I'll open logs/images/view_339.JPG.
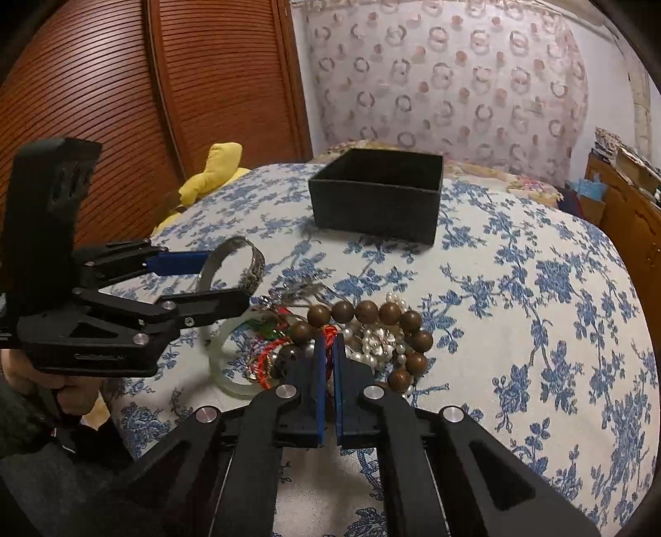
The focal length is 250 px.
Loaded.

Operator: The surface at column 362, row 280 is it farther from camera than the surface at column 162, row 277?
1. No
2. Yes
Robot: 1
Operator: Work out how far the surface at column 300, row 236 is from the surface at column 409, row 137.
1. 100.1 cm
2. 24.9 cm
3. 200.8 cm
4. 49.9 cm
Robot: 3
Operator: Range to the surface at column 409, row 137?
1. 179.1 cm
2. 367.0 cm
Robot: 1
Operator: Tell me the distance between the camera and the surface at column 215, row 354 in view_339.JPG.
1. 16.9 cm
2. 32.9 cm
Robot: 1
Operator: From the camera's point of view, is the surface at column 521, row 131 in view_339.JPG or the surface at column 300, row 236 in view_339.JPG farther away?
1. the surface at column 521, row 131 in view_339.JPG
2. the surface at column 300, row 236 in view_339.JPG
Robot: 1
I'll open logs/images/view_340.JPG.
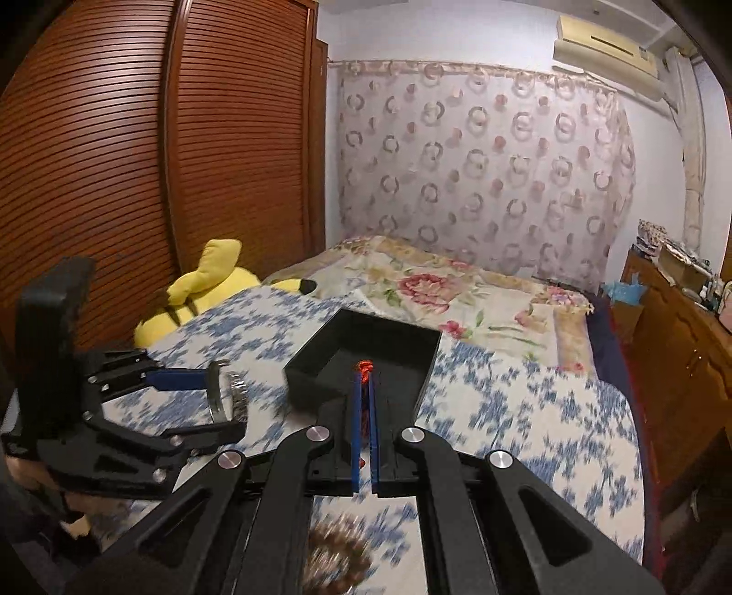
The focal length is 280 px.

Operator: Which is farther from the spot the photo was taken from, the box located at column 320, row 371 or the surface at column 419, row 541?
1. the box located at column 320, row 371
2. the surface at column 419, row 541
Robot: 1
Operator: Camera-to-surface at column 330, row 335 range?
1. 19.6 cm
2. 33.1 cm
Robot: 2
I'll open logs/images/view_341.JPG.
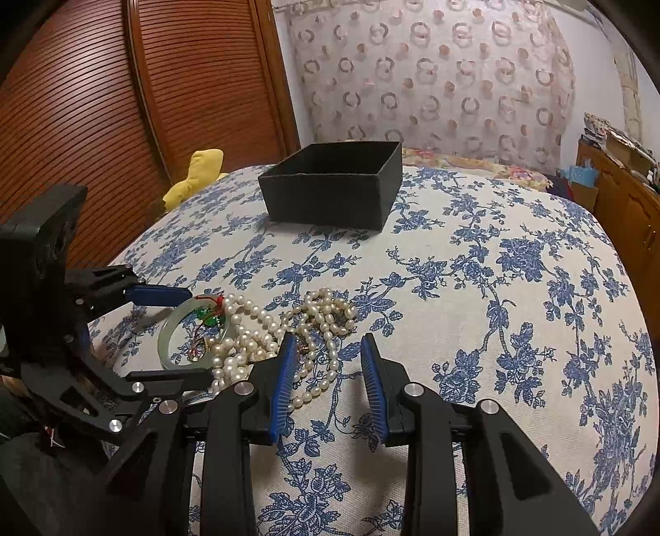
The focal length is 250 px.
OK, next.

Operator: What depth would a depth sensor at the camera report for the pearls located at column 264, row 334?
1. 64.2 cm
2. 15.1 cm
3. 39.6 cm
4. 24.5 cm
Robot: 2
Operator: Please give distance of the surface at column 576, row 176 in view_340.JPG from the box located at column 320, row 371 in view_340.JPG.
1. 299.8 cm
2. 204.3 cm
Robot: 2
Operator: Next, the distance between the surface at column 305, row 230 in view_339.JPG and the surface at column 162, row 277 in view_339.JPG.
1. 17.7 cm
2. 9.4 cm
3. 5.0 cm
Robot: 1
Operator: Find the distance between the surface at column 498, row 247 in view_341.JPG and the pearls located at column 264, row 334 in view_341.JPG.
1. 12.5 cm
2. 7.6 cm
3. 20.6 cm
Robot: 3
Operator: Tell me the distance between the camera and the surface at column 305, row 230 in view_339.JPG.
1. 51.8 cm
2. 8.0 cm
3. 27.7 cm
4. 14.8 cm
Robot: 3
